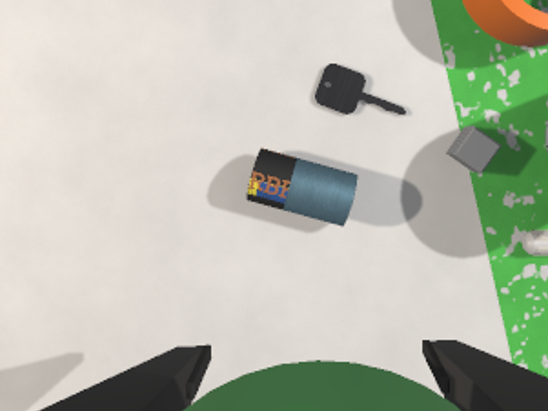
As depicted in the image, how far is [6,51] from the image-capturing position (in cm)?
32.9

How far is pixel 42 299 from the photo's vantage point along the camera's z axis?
35.0 centimetres

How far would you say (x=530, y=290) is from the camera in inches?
12.80

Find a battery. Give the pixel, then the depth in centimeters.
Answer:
[301,186], 29.4 centimeters

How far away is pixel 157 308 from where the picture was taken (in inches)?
13.61

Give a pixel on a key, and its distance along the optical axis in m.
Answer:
(348, 91), 0.312 m

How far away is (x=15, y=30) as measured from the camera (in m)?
0.326

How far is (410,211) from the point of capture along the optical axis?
0.324 m

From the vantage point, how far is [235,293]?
340 millimetres

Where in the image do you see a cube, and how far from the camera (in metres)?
(474, 150), 0.295 metres

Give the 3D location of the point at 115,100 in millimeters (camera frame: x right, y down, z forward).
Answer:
(-100, -67, 328)

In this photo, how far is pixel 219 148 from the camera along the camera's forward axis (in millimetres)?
327

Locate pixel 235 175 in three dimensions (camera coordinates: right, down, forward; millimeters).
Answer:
(-24, -20, 329)
